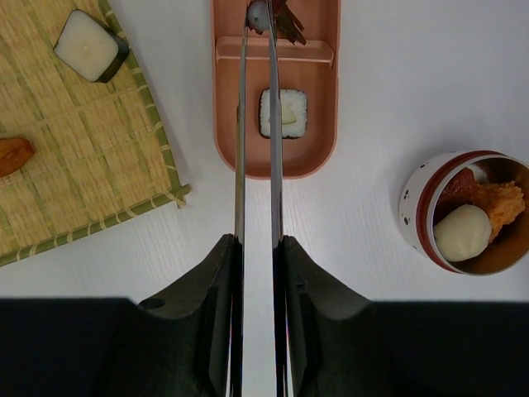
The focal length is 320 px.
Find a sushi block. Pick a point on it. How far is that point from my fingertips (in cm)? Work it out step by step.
Where the fingertips would meet: at (261, 243), depth ≈ 14.9 cm
Sushi block: at (87, 45), depth ≈ 24.9 cm
Forward = object depth - fingertip depth = 24.9 - 14.9 = 10.0 cm
Right of the fingertips ≈ -13.8 cm
Down from the fingertips ≈ -14.1 cm
Distance = sqrt(forward^2 + right^2 + down^2) = sqrt(10.0^2 + (-13.8)^2 + (-14.1)^2) = 22.1 cm
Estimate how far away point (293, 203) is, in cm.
31.8
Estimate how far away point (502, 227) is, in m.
0.32
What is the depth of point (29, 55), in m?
0.27
